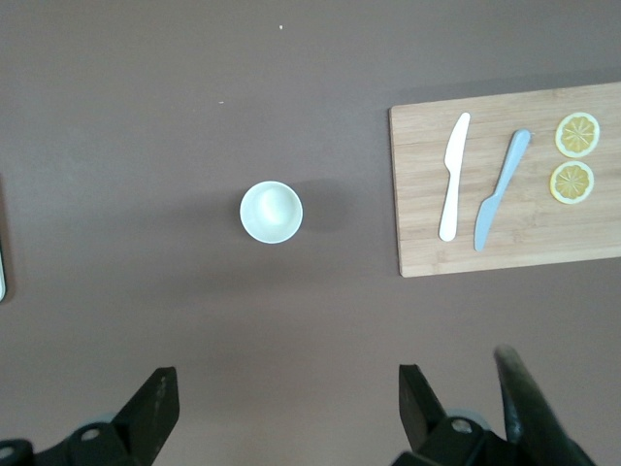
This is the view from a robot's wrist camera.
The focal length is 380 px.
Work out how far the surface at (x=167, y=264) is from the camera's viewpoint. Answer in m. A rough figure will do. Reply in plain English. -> It's about 0.55 m away.
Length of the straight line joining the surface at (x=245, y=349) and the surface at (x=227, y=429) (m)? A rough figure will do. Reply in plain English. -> That's roughly 0.14 m.
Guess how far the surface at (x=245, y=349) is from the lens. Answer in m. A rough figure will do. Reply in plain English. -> Roughly 0.58 m.
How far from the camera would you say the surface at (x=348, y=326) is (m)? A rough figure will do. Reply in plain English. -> Around 0.57 m.
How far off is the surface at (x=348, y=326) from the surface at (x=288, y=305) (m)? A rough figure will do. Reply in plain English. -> About 0.10 m.
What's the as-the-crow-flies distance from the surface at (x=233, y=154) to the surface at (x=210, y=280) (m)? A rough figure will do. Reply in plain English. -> I'd say 0.19 m.
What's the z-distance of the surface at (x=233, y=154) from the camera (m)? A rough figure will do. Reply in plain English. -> Roughly 0.53 m from the viewpoint.
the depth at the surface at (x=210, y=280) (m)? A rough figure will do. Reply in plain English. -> I'd say 0.56 m.
